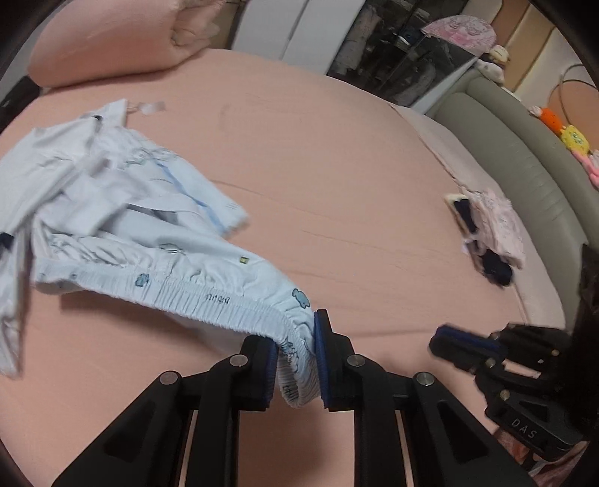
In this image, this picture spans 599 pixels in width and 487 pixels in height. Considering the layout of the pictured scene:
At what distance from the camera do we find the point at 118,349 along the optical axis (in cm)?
12.8

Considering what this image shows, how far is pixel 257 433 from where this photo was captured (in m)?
0.140

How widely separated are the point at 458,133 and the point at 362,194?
1.232 m

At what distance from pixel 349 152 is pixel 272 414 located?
44.2 cm

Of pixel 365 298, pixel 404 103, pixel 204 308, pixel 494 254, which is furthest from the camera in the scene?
pixel 404 103

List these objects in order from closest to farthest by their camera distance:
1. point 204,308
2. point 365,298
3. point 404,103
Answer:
1. point 204,308
2. point 365,298
3. point 404,103

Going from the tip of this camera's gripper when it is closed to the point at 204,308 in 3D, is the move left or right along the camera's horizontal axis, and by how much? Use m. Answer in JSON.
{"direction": "left", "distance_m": 0.049}

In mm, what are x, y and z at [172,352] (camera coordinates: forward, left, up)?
(154, 99, -77)

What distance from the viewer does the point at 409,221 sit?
1.210 ft

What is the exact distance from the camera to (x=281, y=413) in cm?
15.5

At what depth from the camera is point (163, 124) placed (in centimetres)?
28.1

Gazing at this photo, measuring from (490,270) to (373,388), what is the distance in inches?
20.06

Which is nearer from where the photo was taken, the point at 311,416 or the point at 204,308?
the point at 204,308

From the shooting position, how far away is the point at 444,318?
281mm

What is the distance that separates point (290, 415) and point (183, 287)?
0.434ft

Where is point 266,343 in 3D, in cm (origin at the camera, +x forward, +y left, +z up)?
(9.7, 1.3, -3.9)

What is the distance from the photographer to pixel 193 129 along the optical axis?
295 mm

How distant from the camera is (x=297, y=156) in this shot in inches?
13.52

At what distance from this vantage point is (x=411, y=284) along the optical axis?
0.290 m

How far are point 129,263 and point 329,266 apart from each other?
0.196m

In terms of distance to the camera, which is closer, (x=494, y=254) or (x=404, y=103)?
(x=494, y=254)

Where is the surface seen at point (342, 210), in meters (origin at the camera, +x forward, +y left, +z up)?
(0.312, -0.064, 0.062)

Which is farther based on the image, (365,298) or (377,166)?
(377,166)

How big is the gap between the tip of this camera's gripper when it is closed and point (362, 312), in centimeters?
13.2

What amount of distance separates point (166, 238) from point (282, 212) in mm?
150

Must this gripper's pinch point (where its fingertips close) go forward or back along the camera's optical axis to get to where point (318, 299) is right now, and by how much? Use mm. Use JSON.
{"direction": "forward", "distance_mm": 96}

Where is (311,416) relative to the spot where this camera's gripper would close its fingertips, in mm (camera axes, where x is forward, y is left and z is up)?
(31, -13, -100)
